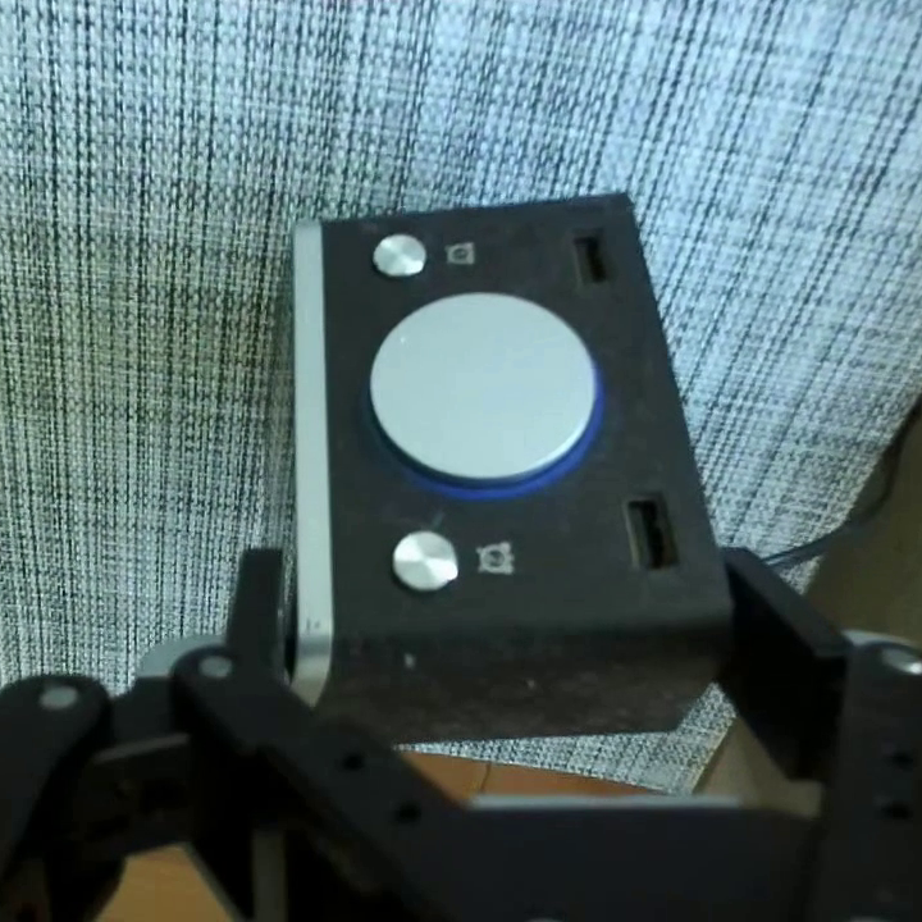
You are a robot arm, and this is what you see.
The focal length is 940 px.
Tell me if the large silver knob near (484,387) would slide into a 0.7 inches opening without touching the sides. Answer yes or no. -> No
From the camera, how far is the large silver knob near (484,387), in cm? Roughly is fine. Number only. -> 16
